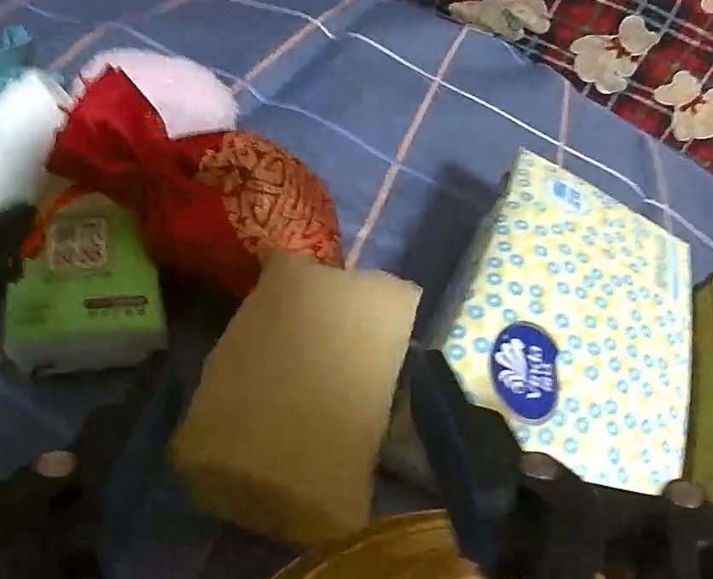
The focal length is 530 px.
Operator: Tell me how far into the scene the surface at (269, 338) sits, measured from the camera. Reply in plain English.
Robot: Approximately 11.5cm.
Operator: Tell me how far into the scene the tissue box at pixel (577, 305) sits, measured from the camera. Reply in plain English.
Robot: Approximately 15.4cm.
Operator: Tell me how far into the scene the yellow sponge at pixel (296, 399) sits, measured from the camera. Reply in plain English.
Robot: Approximately 10.7cm.
